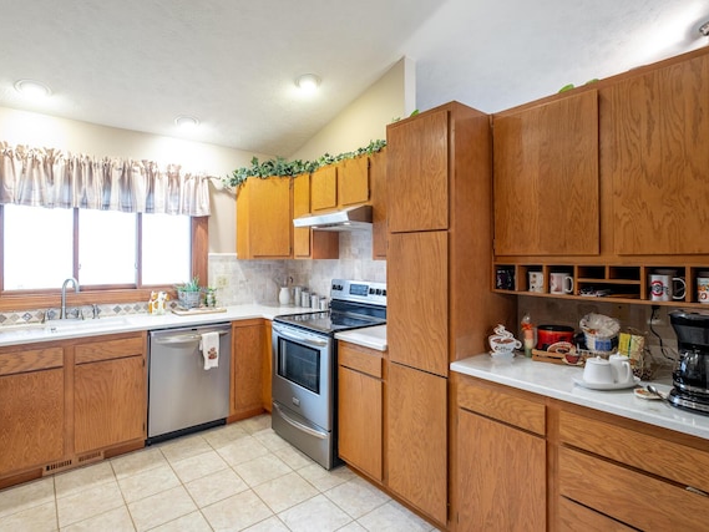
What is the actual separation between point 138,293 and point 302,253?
149cm

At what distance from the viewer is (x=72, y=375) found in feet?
8.17

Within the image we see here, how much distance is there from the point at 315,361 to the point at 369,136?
72.8 inches

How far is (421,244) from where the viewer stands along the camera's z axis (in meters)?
2.00

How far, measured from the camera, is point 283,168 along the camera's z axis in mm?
3563

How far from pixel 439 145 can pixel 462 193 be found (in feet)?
0.91

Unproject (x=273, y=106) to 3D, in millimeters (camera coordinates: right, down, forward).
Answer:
(-704, -1385, 3236)

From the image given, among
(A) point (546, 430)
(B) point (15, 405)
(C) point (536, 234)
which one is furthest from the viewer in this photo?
(B) point (15, 405)

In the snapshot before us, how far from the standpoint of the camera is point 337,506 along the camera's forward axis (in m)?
2.18

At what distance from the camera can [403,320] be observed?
2096 millimetres

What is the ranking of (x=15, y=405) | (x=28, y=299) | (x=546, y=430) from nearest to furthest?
(x=546, y=430)
(x=15, y=405)
(x=28, y=299)

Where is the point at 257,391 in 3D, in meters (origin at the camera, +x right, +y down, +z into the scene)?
(-0.88, 1.13, 3.36)

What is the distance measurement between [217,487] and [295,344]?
1.03 metres

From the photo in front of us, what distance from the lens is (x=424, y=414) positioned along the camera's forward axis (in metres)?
1.99

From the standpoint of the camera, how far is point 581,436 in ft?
4.69

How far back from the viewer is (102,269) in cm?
320

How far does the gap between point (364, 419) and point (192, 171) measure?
2784 millimetres

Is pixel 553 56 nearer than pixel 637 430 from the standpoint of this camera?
No

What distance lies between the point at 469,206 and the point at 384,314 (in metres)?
1.31

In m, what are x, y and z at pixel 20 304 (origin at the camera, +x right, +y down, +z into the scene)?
(-2.52, 0.29, 2.79)

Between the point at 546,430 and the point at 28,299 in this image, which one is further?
the point at 28,299

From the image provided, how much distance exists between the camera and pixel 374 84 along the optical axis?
9.91 ft
